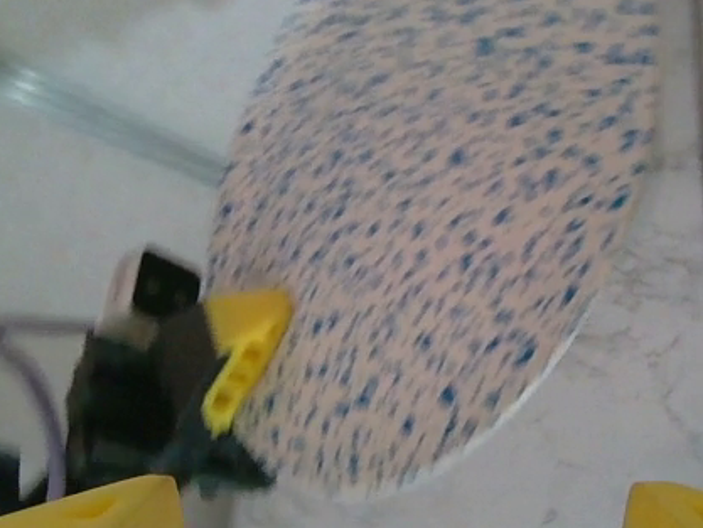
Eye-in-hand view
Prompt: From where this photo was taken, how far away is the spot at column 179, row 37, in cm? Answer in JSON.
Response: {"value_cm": 70.7}

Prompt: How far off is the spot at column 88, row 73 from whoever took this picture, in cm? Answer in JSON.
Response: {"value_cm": 80.7}

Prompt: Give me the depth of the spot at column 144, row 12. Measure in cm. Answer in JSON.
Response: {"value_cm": 67.8}

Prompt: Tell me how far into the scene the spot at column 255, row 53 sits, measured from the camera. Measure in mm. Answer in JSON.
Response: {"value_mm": 714}

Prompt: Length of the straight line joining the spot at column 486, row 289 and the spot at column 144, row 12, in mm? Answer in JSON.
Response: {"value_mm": 593}

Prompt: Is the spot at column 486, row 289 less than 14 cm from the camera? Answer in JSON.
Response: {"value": false}

